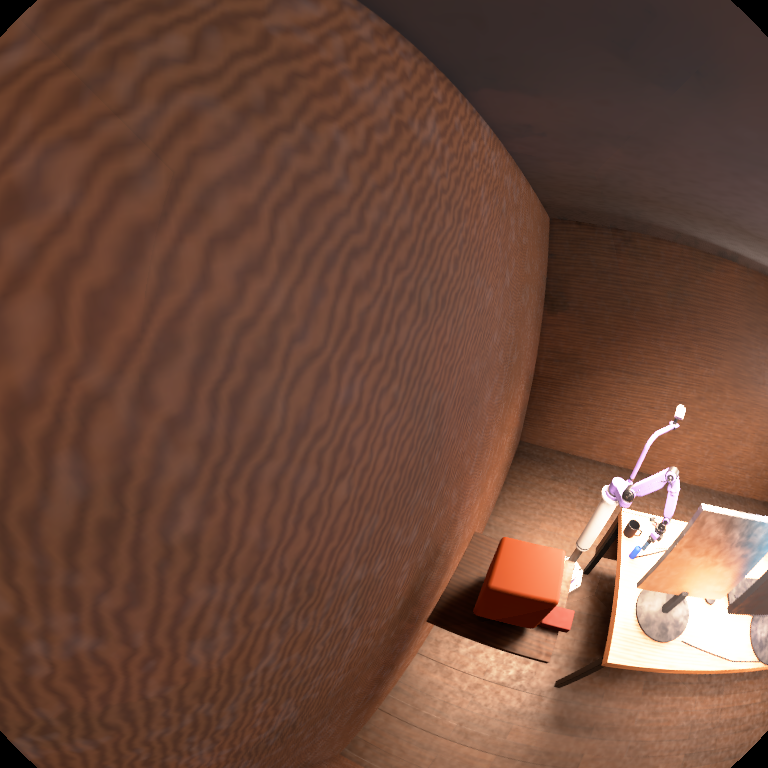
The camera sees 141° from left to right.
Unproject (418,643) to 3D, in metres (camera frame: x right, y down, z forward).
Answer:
(0.199, 1.496, 1.354)

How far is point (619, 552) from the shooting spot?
4.322ft

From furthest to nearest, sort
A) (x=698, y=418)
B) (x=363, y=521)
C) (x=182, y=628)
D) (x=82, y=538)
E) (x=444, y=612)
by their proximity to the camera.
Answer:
(x=698, y=418) > (x=444, y=612) > (x=363, y=521) > (x=182, y=628) > (x=82, y=538)

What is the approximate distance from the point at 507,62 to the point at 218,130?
1.357ft

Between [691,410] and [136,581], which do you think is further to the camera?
[691,410]

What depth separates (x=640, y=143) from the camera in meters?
0.359

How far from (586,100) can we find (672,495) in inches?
65.61

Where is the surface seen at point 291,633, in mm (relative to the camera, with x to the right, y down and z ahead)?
(-114, 308, 287)

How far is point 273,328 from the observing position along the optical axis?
0.202m

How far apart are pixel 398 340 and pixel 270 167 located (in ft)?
0.770

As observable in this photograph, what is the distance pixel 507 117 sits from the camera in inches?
17.21

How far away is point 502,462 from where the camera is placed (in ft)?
6.689

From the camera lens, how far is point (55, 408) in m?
0.087

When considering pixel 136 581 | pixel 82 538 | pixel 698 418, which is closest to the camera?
pixel 82 538

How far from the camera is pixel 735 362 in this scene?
1.691 metres

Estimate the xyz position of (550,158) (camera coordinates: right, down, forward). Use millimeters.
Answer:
(492, -666, 659)

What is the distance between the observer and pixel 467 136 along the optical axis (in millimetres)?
412

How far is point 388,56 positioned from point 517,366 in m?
1.483

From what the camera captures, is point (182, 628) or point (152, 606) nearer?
point (152, 606)

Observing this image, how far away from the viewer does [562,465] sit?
10.022 feet

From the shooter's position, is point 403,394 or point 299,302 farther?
point 403,394

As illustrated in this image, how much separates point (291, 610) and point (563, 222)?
325.9 centimetres

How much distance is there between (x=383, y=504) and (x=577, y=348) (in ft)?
10.163
